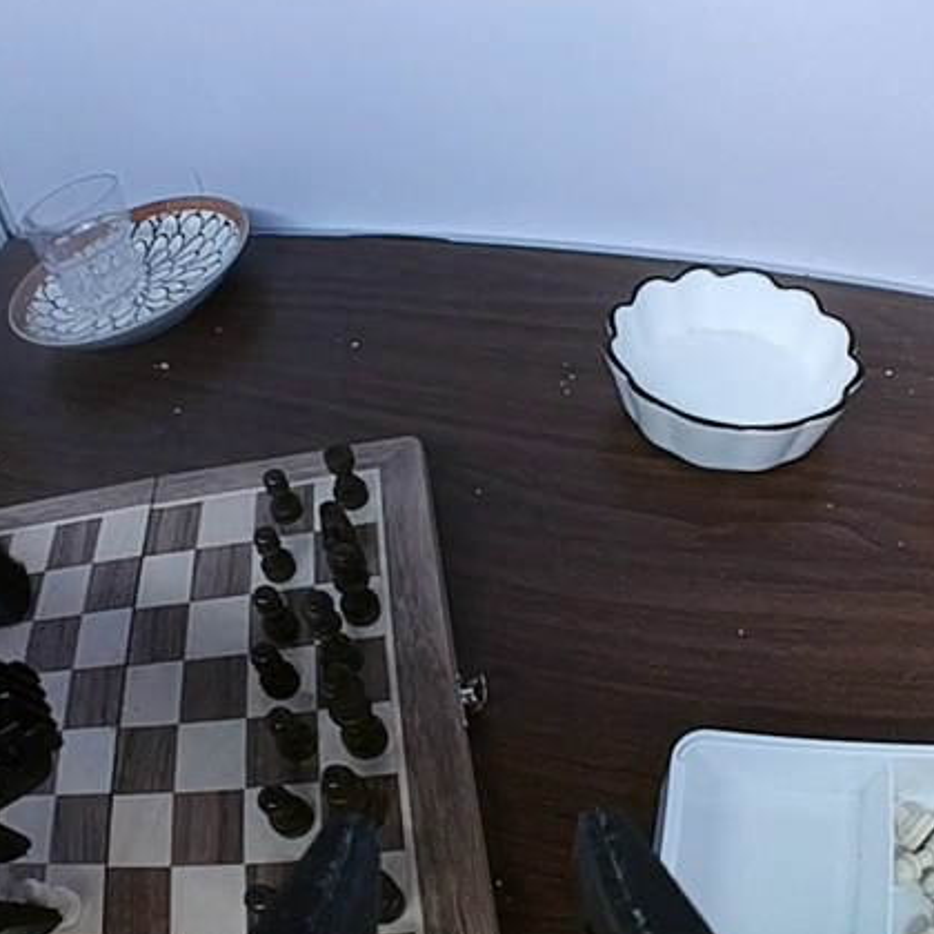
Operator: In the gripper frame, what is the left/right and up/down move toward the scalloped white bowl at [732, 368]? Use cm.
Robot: Go 15.3 cm to the right and 3.9 cm down.
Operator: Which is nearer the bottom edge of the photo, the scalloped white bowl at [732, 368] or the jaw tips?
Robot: The jaw tips are closer to the bottom edge than the scalloped white bowl at [732, 368].
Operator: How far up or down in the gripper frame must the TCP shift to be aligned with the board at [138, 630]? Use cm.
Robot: The TCP, moving up or down in the gripper frame to center on the board at [138, 630], needs to go 11.5 cm down.
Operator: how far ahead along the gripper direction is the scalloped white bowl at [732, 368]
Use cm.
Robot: Around 34.0 cm forward.
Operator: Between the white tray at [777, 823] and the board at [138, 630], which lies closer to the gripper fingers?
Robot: It would be the white tray.
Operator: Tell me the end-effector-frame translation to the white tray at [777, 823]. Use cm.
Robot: Measured from the fingertips in gripper coordinates, the white tray at [777, 823] lies 11.6 cm to the right, 14.2 cm down and 10.4 cm forward.
